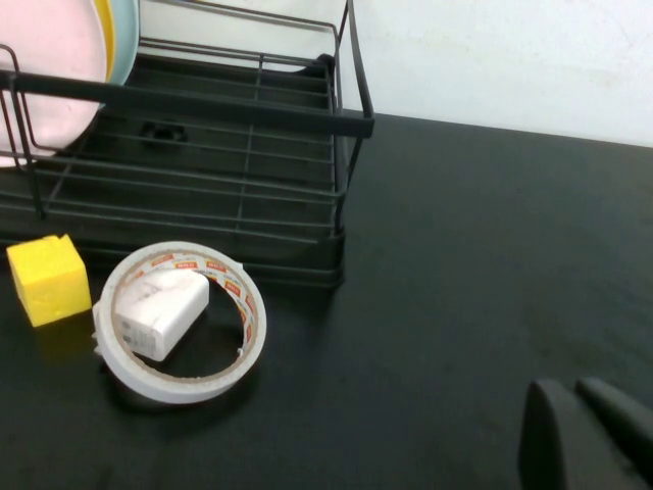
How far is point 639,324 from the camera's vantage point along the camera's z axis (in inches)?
19.39

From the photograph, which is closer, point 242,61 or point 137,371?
point 137,371

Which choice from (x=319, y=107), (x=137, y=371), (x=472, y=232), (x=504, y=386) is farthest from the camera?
(x=319, y=107)

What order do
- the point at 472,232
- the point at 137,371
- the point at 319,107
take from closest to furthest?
the point at 137,371 < the point at 472,232 < the point at 319,107

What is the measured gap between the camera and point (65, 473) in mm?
320

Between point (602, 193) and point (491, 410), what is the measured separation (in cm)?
33.2

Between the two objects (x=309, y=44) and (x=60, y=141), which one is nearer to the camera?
(x=60, y=141)

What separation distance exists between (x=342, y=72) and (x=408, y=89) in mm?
78

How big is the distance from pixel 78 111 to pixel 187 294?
0.642ft

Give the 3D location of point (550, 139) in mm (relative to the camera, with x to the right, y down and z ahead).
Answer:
(252, -133, 696)

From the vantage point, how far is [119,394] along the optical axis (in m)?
0.360

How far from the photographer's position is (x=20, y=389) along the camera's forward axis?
13.75 inches

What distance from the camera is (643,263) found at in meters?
0.555

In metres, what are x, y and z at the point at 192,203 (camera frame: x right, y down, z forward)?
(-0.104, -0.043, 0.486)

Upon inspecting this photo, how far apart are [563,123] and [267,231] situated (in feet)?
1.432

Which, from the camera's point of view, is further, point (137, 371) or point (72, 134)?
point (72, 134)

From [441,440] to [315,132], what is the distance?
0.665 ft

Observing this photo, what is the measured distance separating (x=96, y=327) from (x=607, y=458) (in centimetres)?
31.9

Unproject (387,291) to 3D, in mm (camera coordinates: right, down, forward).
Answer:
(47, 25, 463)

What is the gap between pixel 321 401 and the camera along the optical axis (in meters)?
0.381

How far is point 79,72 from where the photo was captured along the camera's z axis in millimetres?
476

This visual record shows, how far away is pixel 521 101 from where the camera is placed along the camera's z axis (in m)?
0.713

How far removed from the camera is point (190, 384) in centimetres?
35.1
